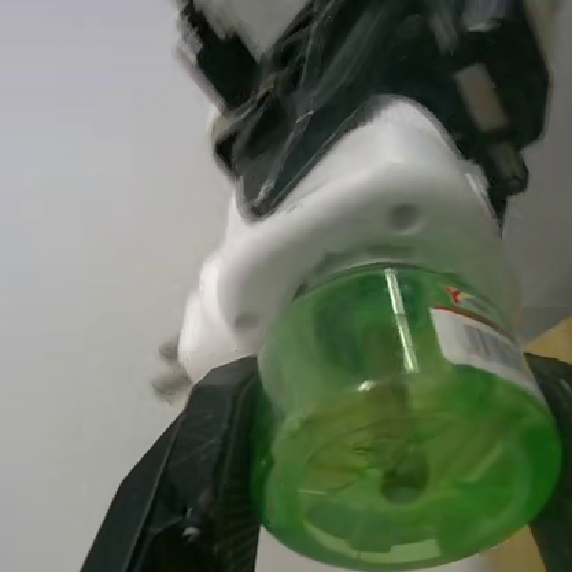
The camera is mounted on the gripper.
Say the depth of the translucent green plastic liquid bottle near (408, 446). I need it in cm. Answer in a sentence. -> Seen from the camera, the translucent green plastic liquid bottle near (408, 446) lies at a depth of 7.1 centimeters.
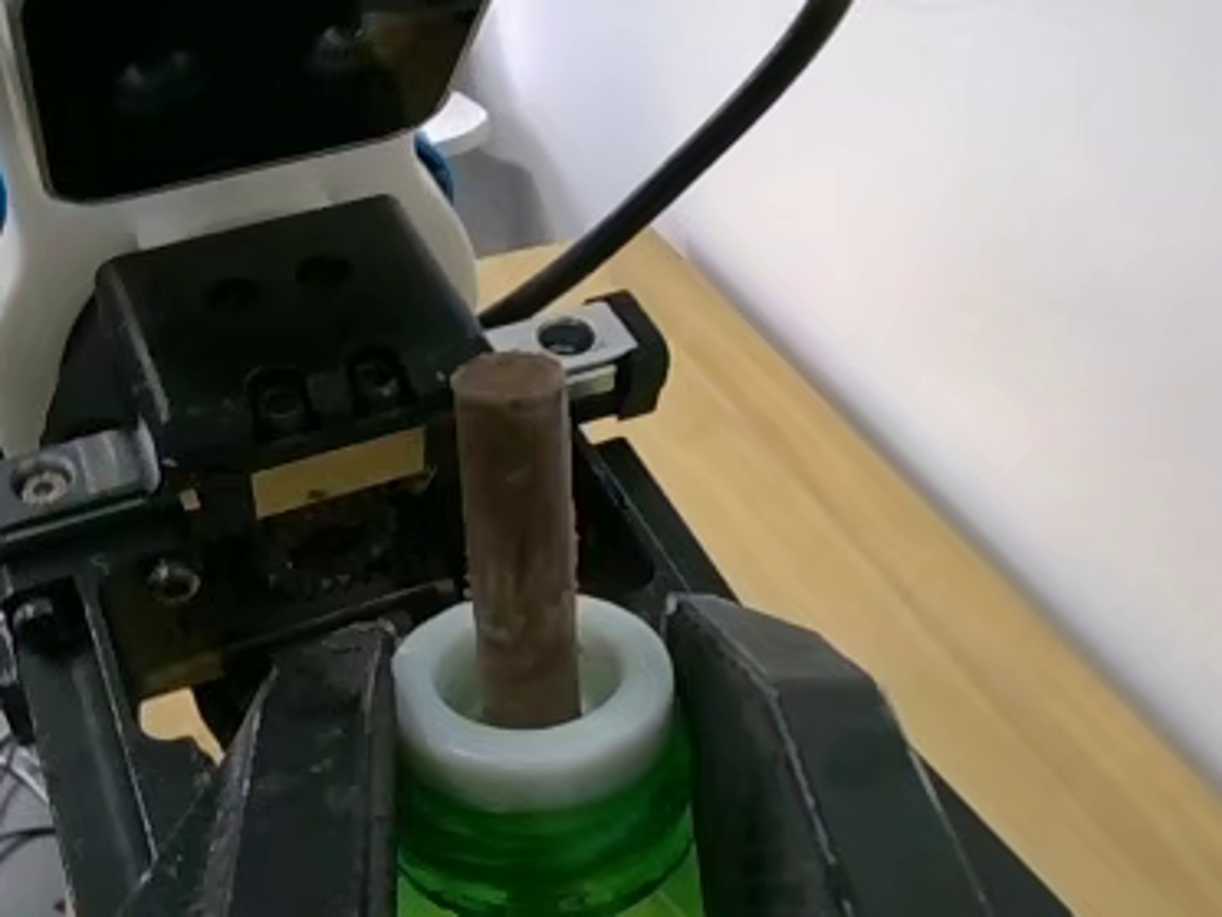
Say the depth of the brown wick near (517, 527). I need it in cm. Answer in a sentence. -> Seen from the camera, the brown wick near (517, 527) lies at a depth of 8.9 centimeters.
